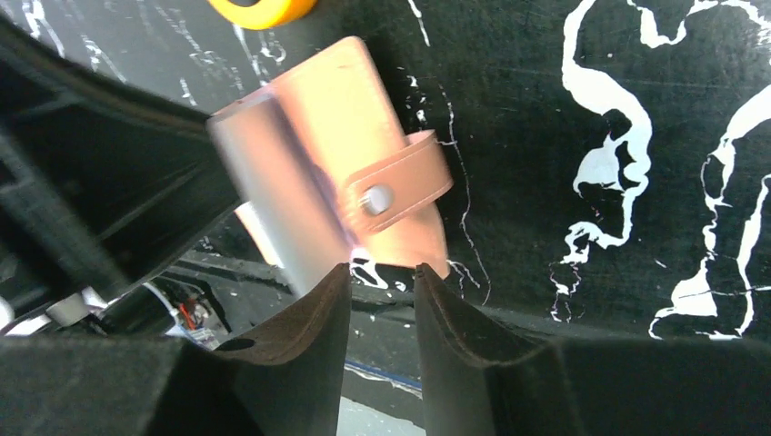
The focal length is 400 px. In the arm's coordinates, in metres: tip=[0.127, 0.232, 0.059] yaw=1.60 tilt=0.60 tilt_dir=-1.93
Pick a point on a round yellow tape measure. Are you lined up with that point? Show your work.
Round yellow tape measure: pixel (261, 18)
Going straight down, the gripper lands at: (427, 219)
Error right in the picture ≈ -0.069 m
Error up in the picture ≈ 0.077 m
Picture right, in the arm's axes = (cos(yaw), sin(yaw)) = (cos(1.60), sin(1.60)) = (-0.029, 1.000)
Picture up, in the arm's axes = (-sin(yaw), cos(yaw)) = (-1.000, -0.029)
Move = error right · picture right + error up · picture up = -0.069 · (-0.029, 1.000) + 0.077 · (-1.000, -0.029) = (-0.075, -0.071) m
New position = tip + move = (0.127, 0.232) + (-0.075, -0.071) = (0.052, 0.161) m
Length of the move = √((-0.075)² + (-0.071)²) = 0.103 m
Lined up (within 0.02 m)? 0.103 ≥ 0.02, so no
